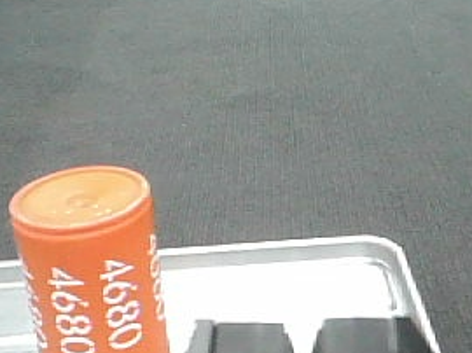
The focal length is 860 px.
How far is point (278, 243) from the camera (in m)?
0.404
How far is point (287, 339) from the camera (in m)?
0.110
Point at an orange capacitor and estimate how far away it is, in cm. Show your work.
Position in the image: (81, 221)
Opposite edges: (30, 309), (159, 283)
Size in pixels = sqrt((159 - 30)**2 + (309 - 283)**2) = 132 px
Physical size ~ 4.4 cm
Distance = focal length * physical size / size in pixels = 860 * 4.4 / 132 = 28.7 cm
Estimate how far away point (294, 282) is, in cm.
38.9
